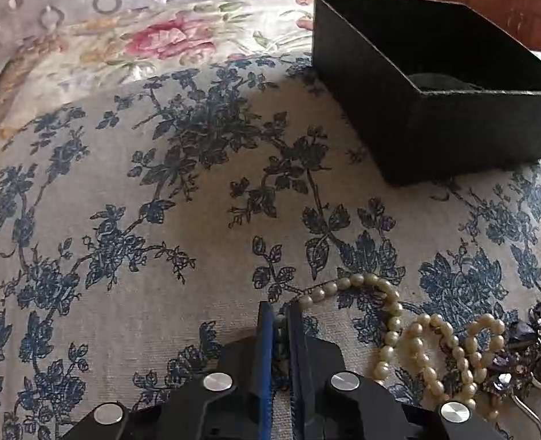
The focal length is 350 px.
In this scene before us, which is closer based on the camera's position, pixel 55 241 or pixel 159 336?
pixel 159 336

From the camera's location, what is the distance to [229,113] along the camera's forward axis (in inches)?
8.12

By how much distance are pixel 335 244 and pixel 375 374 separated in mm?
58

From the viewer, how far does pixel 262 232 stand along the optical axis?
15.3 cm

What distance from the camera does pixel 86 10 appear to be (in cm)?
146.4

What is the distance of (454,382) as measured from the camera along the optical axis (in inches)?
4.29

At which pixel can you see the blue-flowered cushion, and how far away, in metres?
(166, 203), 0.165 metres

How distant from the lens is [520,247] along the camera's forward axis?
143 millimetres

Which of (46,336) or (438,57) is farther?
(438,57)

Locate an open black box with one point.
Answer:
(435, 82)

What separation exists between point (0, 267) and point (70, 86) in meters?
0.82

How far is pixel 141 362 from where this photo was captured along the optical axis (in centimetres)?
11.9

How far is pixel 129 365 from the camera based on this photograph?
118 millimetres

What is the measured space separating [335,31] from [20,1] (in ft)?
6.65

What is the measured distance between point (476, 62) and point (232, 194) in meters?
0.21

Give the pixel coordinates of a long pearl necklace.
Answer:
[401,323]

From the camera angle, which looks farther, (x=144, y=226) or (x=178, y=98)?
(x=178, y=98)

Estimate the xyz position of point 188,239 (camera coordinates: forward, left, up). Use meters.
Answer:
(0.152, 0.036, -0.008)

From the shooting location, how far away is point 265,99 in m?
0.21

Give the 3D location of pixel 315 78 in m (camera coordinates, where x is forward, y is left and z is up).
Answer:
(0.228, -0.030, 0.097)
